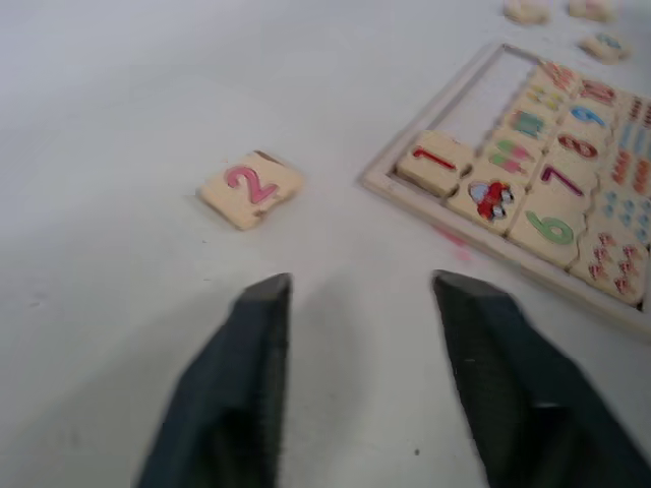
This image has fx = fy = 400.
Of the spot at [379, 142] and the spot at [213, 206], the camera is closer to the spot at [213, 206].
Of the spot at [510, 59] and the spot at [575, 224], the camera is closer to the spot at [575, 224].
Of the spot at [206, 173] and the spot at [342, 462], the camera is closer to the spot at [342, 462].
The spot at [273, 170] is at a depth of 7 inches.
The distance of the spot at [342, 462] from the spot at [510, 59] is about 11 inches.
